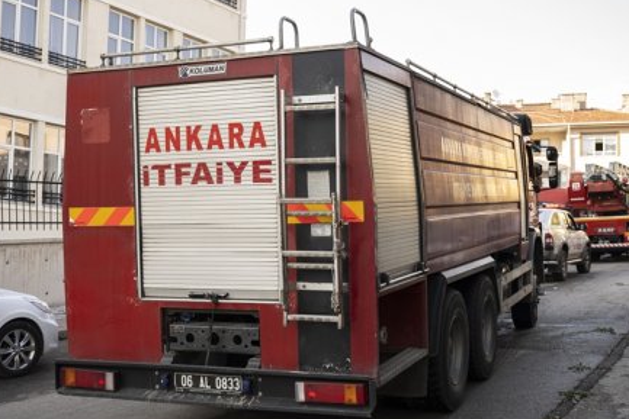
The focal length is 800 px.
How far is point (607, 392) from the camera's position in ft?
24.8

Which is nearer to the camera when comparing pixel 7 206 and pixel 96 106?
pixel 96 106

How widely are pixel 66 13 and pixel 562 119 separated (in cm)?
5378

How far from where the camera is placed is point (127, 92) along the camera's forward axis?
600 cm

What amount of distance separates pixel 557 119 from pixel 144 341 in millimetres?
66553

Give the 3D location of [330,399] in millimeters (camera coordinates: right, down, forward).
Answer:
(108, 1269, 5325)

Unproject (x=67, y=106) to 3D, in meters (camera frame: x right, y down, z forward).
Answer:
(-1.92, -0.80, 6.25)

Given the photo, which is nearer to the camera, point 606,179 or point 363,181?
point 363,181

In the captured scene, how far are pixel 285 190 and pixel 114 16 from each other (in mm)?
19580

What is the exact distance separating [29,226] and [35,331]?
7063 millimetres

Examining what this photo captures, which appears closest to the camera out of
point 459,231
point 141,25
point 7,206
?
point 459,231

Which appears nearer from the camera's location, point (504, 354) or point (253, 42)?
point (253, 42)

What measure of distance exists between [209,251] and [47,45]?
56.3 ft

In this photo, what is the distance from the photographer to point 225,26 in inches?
1093

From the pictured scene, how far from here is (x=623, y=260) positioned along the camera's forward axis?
26.9 metres

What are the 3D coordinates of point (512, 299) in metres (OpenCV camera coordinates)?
(2.43, 1.11, 9.75)

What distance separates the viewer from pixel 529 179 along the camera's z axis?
1213 centimetres

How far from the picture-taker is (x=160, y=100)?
5.92 metres

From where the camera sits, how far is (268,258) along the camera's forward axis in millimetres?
5622

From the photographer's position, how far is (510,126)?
10581 mm

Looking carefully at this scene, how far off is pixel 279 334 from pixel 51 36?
59.1ft

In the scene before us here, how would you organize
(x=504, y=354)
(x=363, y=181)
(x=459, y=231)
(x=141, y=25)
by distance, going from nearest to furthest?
(x=363, y=181)
(x=459, y=231)
(x=504, y=354)
(x=141, y=25)

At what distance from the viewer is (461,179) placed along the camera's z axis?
7.68m
